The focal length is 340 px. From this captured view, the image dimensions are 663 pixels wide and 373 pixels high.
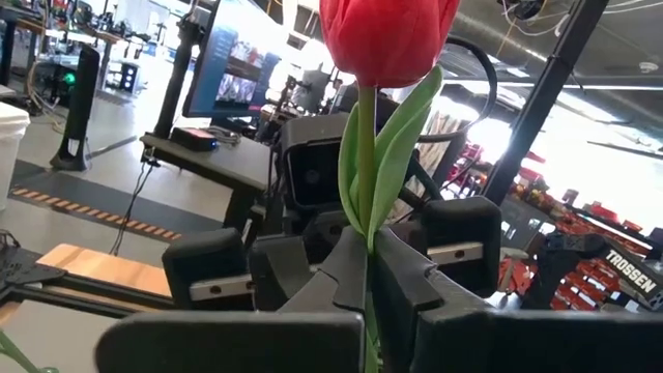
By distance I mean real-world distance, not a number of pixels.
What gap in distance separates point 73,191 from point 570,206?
4.251 meters

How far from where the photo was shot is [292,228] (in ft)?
0.661

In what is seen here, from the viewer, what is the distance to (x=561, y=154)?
393.3cm

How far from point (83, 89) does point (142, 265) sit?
270.7 cm

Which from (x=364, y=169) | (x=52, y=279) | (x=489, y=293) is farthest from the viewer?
(x=52, y=279)

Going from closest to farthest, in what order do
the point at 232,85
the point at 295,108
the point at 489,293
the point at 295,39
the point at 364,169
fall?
the point at 364,169 < the point at 489,293 < the point at 232,85 < the point at 295,108 < the point at 295,39

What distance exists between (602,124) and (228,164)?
463.9 centimetres

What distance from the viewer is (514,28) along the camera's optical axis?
3.593 metres

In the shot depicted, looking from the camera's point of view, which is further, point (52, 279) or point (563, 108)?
point (563, 108)

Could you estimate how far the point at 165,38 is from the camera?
456.5cm

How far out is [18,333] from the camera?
1.640 ft

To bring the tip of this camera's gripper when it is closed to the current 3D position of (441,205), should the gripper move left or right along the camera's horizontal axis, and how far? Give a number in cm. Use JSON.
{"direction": "right", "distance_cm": 5.0}

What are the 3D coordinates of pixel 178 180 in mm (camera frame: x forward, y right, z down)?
(3406, -1586, -89)

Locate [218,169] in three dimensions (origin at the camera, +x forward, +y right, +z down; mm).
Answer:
(1105, -384, -66)

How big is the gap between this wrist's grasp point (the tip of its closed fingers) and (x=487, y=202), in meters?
0.112

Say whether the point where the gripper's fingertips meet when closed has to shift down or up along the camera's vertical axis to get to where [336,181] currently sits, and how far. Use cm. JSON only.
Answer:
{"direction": "up", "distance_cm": 2.4}

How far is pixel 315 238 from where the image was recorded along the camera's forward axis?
19.2 cm

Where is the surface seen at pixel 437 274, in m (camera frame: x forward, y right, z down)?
(0.071, 0.022, 0.018)

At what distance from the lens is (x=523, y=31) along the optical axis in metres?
3.526

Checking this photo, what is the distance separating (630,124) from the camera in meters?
3.949

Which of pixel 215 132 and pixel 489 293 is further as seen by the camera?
pixel 215 132

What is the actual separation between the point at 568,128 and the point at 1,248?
16.471 feet

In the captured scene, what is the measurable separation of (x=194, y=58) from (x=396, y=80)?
3.813 ft

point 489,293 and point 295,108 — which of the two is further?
point 295,108

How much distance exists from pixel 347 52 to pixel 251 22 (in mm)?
1272

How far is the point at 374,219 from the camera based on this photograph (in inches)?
3.85

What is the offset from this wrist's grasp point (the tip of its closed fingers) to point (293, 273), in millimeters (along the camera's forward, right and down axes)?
(50, -30, 21)
